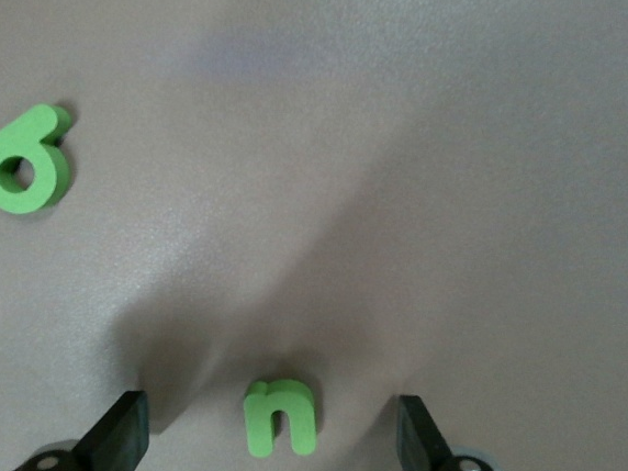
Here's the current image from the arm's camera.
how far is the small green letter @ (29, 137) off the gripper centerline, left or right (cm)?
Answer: Left by 7.0 cm
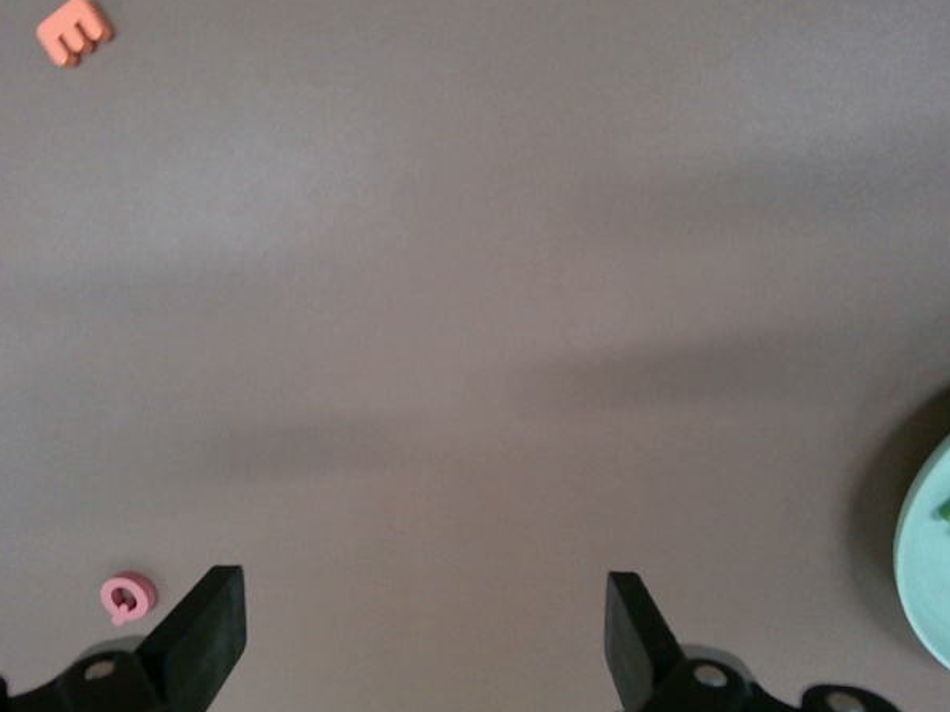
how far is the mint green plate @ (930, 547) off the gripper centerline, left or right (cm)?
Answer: Right by 26.2 cm
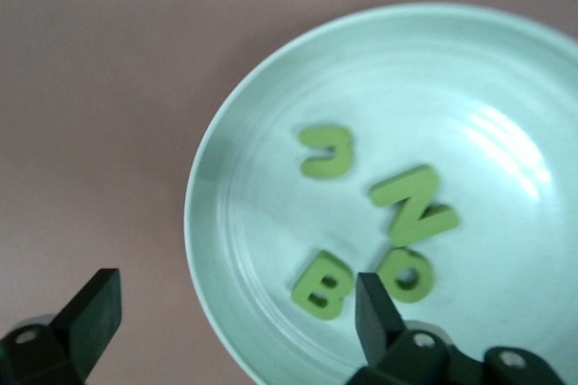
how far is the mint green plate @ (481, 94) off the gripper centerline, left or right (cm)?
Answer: Right by 10.0 cm
